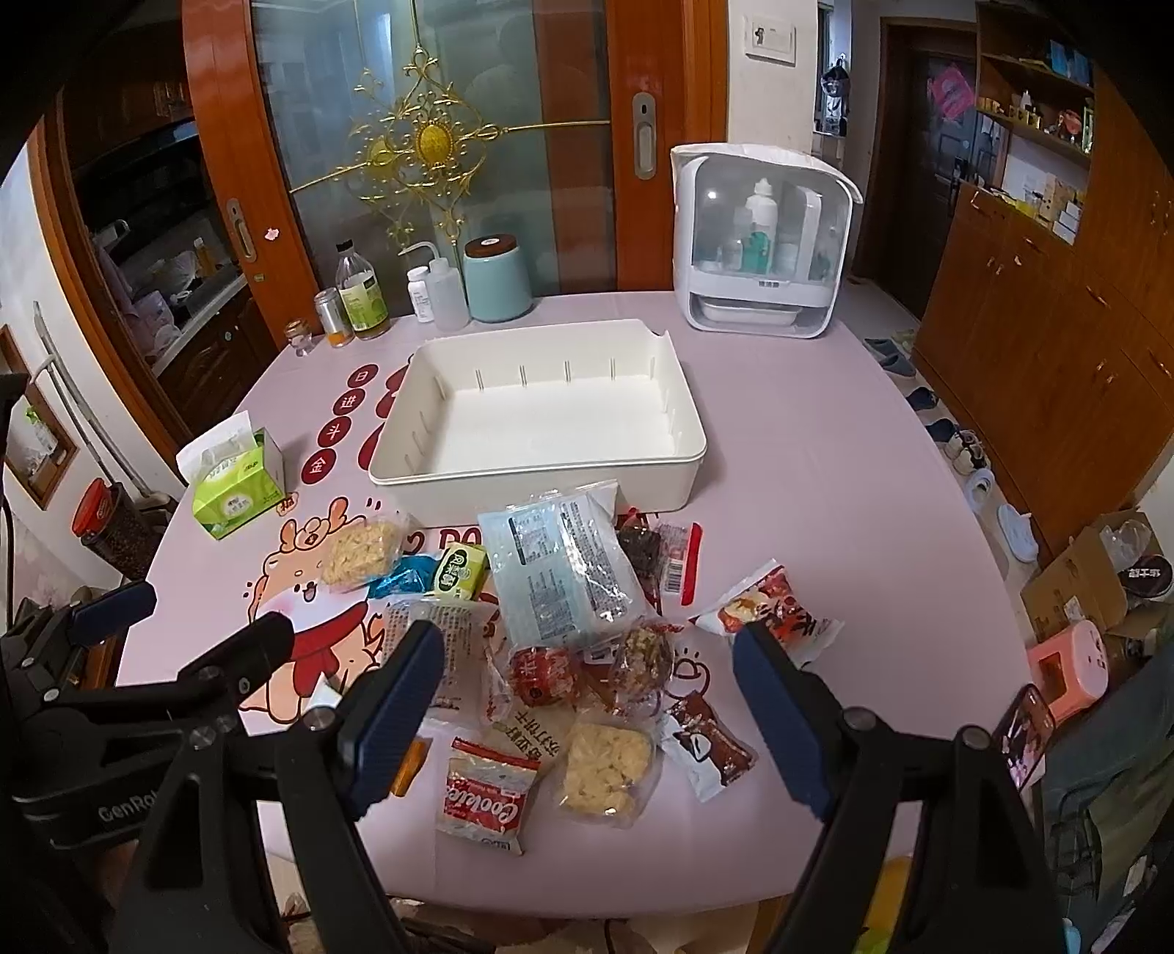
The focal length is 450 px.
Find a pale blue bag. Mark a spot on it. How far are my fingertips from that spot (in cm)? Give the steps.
Where the fingertips would meet: at (592, 629), depth ≈ 12.9 cm
Pale blue bag: at (558, 573), depth ≈ 36.9 cm
Forward = object depth - fingertip depth = 36.9 - 12.9 = 24.0 cm
Right of the fingertips ≈ -2.6 cm
Down from the fingertips ≈ 2.0 cm
Straight-line distance = √(forward² + right² + down²) = √(24.0² + (-2.6)² + 2.0²) = 24.2 cm
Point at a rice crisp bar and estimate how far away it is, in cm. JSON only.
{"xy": [360, 551], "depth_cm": 38.7}
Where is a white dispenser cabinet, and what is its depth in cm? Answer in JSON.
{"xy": [760, 250], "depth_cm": 54.9}
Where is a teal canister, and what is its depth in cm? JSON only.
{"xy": [500, 279], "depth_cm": 65.0}
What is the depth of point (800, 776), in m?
0.070
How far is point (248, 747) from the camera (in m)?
0.067
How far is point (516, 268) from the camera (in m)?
0.652
